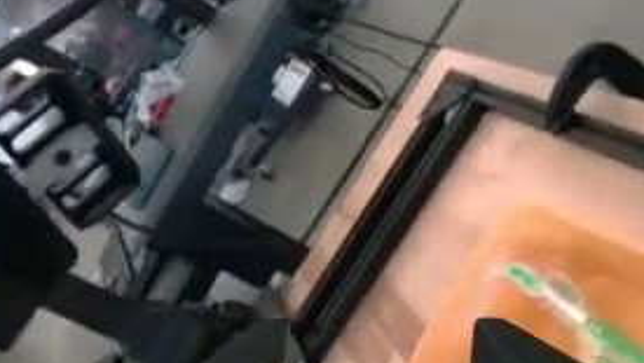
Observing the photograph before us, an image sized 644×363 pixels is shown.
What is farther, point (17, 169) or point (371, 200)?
point (371, 200)

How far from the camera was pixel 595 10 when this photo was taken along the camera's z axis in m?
2.236

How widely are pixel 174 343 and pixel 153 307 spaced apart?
4.0 centimetres

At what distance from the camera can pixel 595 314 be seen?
1.444ft

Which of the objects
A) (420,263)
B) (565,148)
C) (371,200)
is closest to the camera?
(565,148)

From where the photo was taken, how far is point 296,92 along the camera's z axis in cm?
386.5

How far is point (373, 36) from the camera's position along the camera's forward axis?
3649 mm

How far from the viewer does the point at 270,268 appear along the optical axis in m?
1.141

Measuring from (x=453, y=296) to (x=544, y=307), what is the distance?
0.188ft

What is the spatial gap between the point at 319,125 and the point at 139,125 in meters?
2.208

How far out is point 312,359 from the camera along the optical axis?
756 mm

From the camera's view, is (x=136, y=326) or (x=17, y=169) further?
(x=136, y=326)

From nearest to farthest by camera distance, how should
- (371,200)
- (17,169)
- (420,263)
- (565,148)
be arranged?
(17,169), (565,148), (420,263), (371,200)

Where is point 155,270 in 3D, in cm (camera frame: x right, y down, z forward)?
(-24.9, 13.4, 112.6)

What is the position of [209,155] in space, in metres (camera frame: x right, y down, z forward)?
(-0.163, -0.036, 1.100)

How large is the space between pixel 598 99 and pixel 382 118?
97.27 inches

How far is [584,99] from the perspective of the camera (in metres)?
0.580

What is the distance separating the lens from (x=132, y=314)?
70.0 centimetres

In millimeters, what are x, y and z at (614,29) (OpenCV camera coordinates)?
(804, -416, 2114)

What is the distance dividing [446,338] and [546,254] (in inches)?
3.26

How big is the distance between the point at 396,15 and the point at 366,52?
223mm

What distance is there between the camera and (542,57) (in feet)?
7.686
